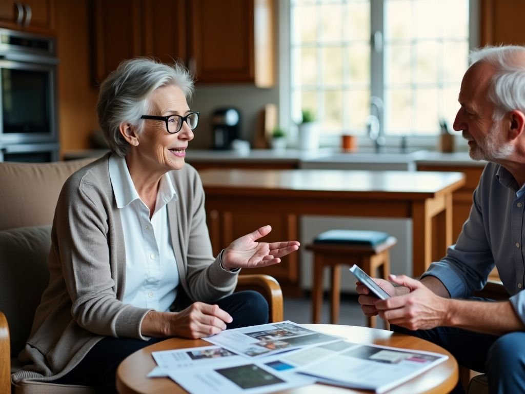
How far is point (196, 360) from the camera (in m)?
1.487
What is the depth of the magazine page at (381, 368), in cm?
141.3
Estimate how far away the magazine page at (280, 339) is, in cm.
160.4
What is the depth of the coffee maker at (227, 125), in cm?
525.0
